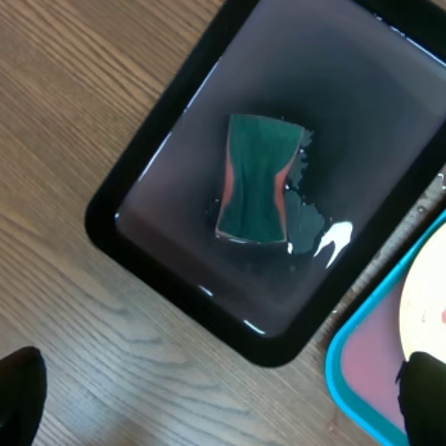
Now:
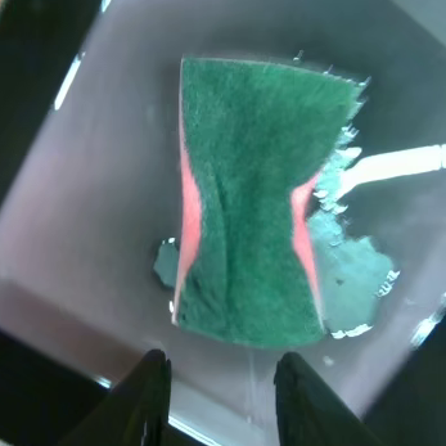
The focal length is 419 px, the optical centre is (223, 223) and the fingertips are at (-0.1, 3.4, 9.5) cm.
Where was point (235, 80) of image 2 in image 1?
[252, 124]
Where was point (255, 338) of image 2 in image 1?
[253, 238]
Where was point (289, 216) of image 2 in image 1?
[273, 186]
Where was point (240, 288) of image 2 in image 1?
[248, 215]
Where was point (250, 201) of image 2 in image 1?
[255, 176]
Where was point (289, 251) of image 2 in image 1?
[271, 200]
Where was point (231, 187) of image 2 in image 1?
[247, 170]
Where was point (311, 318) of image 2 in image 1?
[280, 232]
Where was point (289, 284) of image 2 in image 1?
[271, 215]
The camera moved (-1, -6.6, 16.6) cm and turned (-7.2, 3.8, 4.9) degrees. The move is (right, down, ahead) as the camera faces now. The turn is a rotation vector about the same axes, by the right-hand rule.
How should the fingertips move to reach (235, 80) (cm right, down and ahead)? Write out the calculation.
In image 1: (252, 124)
Lens distortion: small
Without the rotation = (252, 124) rotated by (7.2, -3.8, -4.9) degrees = (214, 66)
Disparity in x = 214 - 235 = -21 px
Pixels from centre = 214 - 223 = -9 px
Depth = (focal length × move right - pixels from centre × move ahead) / disparity = (419 × (-1) - (-9) × 16.6) / (-21) = (-419 - (-149.4)) / (-21) = -269.6 / (-21) = 12.8 cm
Right of the camera = (x - centre x) × depth / focal length = (235 - 223) × 12.8 / 419 = 0.4 cm
Down from the camera = (y - centre y) × depth / focal length = (80 - 223) × 12.8 / 419 = -4.4 cm
Offset = (right, down, depth) - fingertips = (0.4, -4.4, 12.8) - (-0.1, 3.4, 9.5) = (0.5, -7.8, 3.3) cm
Between the fingers? no
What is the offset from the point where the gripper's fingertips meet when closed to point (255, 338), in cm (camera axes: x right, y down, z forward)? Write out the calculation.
In image 1: (253, 238)
Lens distortion: small
Without the rotation = (253, 238) rotated by (7.2, -3.8, -4.9) degrees = (224, 184)
Disparity in y = 184 - 338 = -154 px
Pixels from centre = 184 - 223 = -39 px
Depth = (focal length × move down - pixels from centre × move ahead) / disparity = (419 × (-6.6) - (-39) × 16.6) / (-154) = (-2765.4 - (-647.4)) / (-154) = -2118 / (-154) = 13.8 cm
Right of the camera = (x - centre x) × depth / focal length = (255 - 223) × 13.8 / 419 = 1.1 cm
Down from the camera = (y - centre y) × depth / focal length = (338 - 223) × 13.8 / 419 = 3.8 cm
Offset = (right, down, depth) - fingertips = (1.1, 3.8, 13.8) - (-0.1, 3.4, 9.5) = (1.2, 0.4, 4.3) cm
Between the fingers? no
